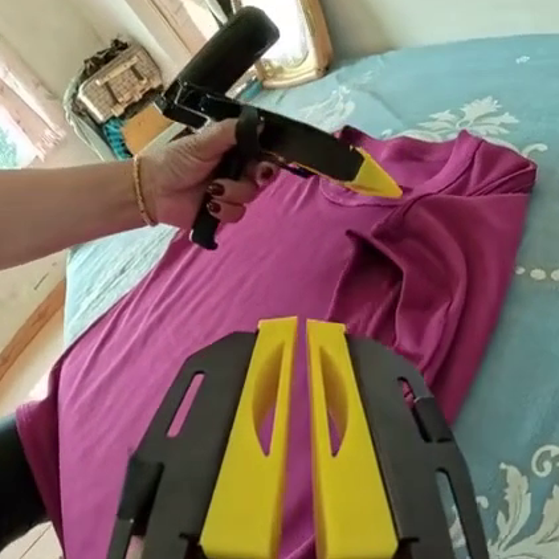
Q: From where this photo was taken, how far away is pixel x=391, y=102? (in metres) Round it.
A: 0.65 m
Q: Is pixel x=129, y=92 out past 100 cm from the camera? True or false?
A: True
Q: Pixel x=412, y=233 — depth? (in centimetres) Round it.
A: 34 cm
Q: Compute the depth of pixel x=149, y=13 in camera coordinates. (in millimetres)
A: 2127 mm
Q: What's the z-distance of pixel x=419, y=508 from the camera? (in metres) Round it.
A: 0.06 m
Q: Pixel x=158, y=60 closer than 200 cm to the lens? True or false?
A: False
